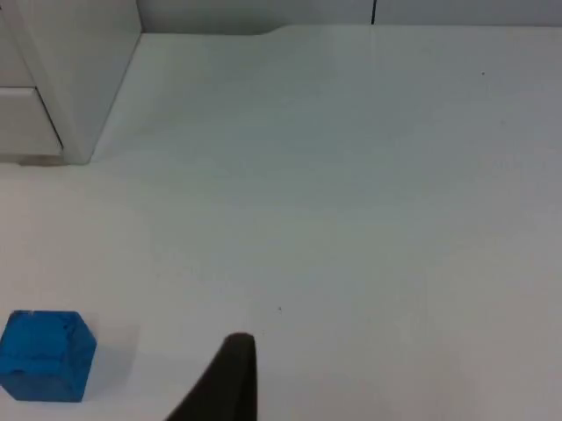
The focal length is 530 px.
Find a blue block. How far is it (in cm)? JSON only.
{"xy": [47, 346], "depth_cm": 37.5}
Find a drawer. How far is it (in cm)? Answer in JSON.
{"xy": [26, 129], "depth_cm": 53.5}
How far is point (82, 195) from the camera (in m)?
0.537
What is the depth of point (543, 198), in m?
0.525
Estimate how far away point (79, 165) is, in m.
0.565
